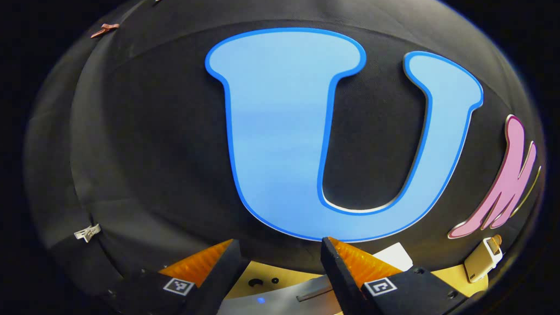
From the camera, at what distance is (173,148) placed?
243 mm

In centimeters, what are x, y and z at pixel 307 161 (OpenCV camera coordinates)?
(3.1, 0.5, 19.5)

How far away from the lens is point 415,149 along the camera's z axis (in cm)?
15.6

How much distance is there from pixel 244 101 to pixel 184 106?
3.72 inches

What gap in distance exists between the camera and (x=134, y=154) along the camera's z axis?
0.283 metres

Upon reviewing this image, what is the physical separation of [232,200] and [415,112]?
0.908 feet

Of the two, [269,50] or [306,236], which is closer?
[269,50]

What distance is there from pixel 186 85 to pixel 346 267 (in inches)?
11.01

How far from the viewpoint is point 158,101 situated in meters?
0.215

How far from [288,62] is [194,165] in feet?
0.672

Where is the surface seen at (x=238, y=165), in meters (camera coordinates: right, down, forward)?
(-0.053, 0.011, 0.218)

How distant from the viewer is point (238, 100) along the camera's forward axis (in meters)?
0.184

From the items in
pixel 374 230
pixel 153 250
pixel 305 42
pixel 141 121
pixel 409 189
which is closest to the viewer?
pixel 305 42

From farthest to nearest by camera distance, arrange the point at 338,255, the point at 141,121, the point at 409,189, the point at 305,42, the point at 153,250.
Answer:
1. the point at 153,250
2. the point at 141,121
3. the point at 409,189
4. the point at 305,42
5. the point at 338,255

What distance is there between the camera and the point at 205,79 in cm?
18.5

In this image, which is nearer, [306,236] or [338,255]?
[338,255]

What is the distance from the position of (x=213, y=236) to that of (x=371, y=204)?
312mm

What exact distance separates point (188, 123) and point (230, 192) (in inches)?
5.11

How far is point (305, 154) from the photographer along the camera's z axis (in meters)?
0.192

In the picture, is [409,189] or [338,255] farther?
[409,189]

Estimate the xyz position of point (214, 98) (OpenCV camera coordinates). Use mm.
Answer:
(-79, -83, 192)

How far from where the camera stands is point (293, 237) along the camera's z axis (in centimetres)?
25.9

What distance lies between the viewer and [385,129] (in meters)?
0.157
